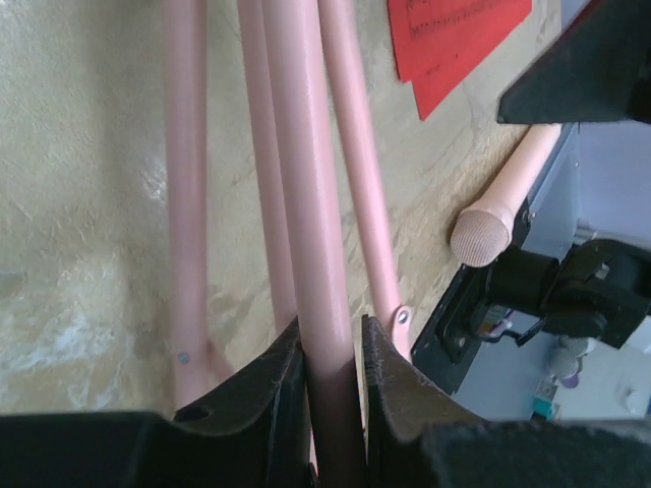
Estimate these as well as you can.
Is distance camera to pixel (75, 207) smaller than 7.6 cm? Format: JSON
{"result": false}
